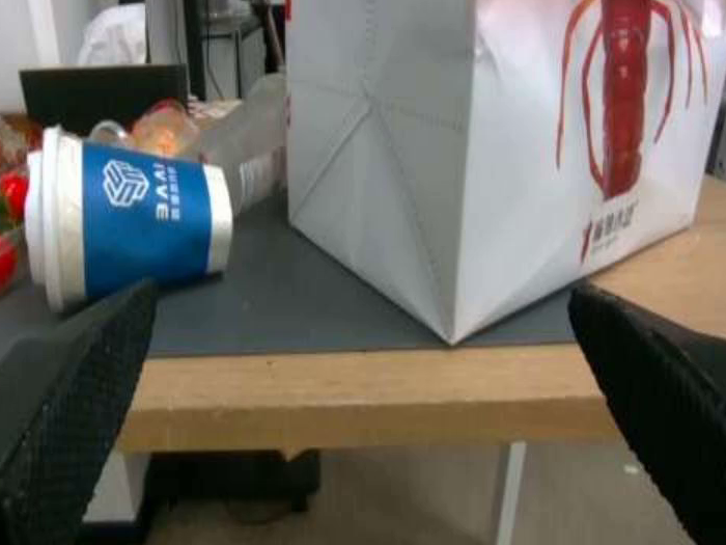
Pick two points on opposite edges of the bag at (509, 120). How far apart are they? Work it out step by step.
Physical size ≈ 30.3 cm
Endpoints: (289, 120), (716, 120)
Size in the image = 716 - 289 = 427 px
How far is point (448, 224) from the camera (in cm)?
25.2
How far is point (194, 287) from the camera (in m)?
0.334
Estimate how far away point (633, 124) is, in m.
0.296
